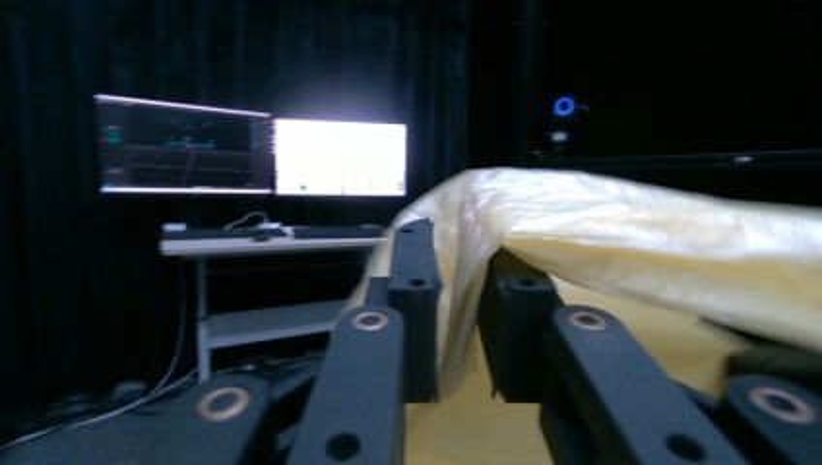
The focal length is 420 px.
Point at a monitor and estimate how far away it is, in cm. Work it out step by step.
Location: (183, 150)
Edges: (183, 192), (184, 105)
Size in pixels = √((184 - 183)² + (192 - 105)²) = 87 px
True size ≈ 33.3 cm
Depth = focal length × true size / size in pixels = 420 × 33.3 / 87 = 160.8 cm
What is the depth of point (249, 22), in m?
1.886
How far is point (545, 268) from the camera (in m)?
0.092
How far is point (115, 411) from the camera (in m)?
1.659
